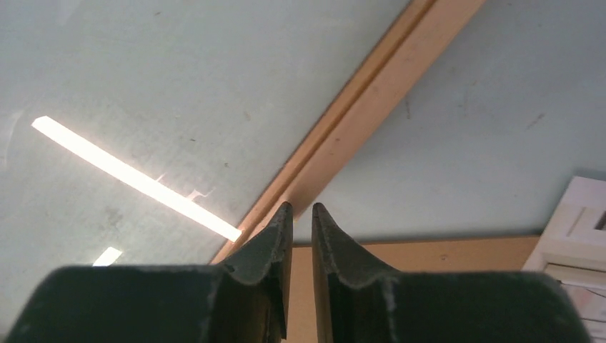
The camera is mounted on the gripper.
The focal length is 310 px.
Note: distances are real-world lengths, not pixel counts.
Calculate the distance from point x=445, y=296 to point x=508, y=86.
Estimated: 0.154 m.

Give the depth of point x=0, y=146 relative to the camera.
Roughly 0.159 m from the viewpoint.

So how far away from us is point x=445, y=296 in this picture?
Around 0.032 m.

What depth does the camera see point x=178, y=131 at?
Roughly 0.157 m from the viewpoint.

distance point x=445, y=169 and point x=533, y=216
Around 0.065 m.

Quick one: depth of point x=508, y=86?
Close to 0.149 m.

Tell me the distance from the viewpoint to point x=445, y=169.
Approximately 0.167 m.

